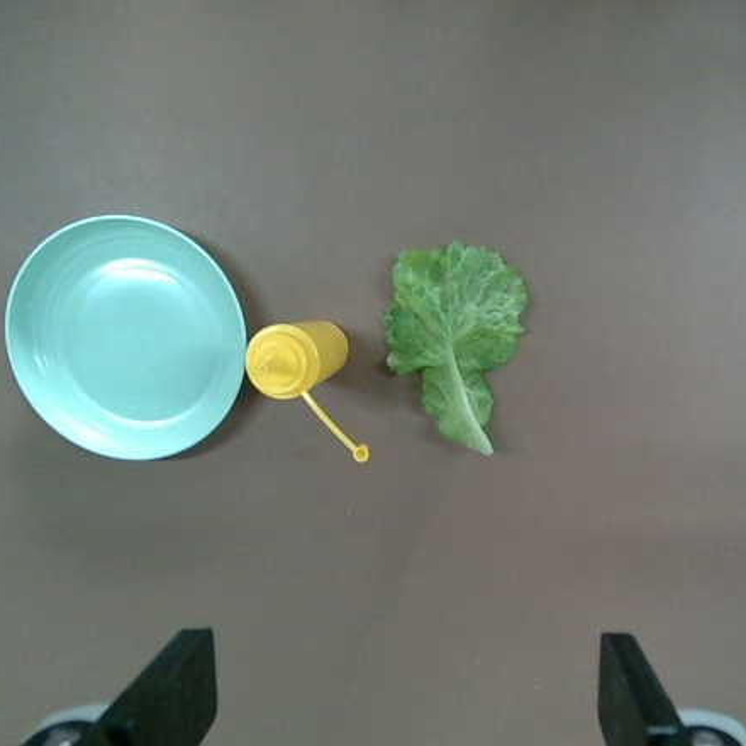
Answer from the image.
If the gripper visits the yellow squeeze bottle located at x=299, y=360 and then comes home, is the homeward part of the trip rightward as seen from the wrist camera? Format: JSON
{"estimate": "yes"}
Suppose the green lettuce leaf located at x=456, y=329 and the yellow squeeze bottle located at x=299, y=360 swapped spots. In the image, which side of the green lettuce leaf located at x=456, y=329 would the yellow squeeze bottle located at x=299, y=360 then be on: right or left? Format: JSON
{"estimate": "right"}
